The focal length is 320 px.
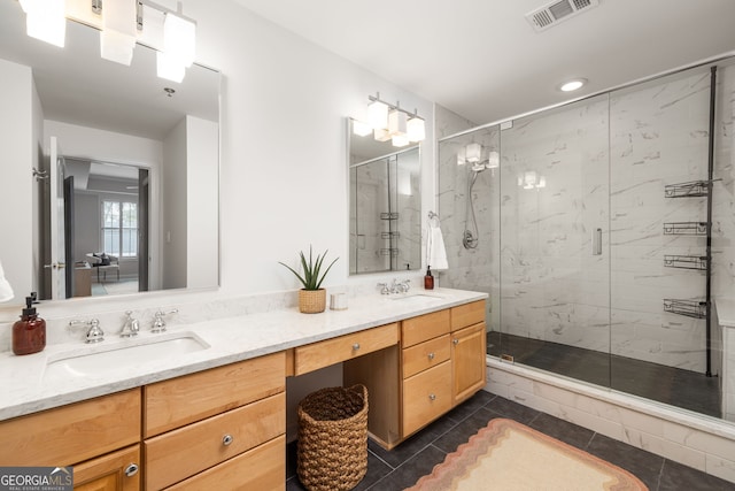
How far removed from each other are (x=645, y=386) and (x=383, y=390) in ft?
5.63

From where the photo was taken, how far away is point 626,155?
2459 millimetres

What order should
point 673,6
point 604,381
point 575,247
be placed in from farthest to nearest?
point 575,247, point 604,381, point 673,6

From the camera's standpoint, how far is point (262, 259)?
67.8 inches

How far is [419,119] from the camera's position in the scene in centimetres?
238

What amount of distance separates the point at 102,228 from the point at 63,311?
343mm

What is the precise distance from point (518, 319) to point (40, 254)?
3192 mm

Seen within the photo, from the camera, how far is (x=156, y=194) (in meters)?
1.42

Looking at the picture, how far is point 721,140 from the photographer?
213cm

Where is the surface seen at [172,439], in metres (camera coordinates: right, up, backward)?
(-0.59, -0.59, -0.95)

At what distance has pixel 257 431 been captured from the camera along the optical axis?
1.13 metres

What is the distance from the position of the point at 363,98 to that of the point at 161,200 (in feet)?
4.81

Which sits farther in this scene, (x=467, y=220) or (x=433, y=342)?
(x=467, y=220)

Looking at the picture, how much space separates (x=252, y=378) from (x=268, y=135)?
4.13ft

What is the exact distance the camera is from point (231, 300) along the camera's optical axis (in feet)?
5.22

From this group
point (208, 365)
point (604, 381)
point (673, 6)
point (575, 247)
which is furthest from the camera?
point (575, 247)

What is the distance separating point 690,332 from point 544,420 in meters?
1.34

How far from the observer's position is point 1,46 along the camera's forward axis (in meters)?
1.10

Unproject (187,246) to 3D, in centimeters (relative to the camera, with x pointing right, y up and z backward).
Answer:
(-84, -1, -148)

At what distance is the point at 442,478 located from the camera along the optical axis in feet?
4.91

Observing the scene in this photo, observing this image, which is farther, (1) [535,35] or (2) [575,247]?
(2) [575,247]

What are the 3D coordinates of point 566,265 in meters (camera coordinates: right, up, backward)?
(1.79, -0.18, -2.84)
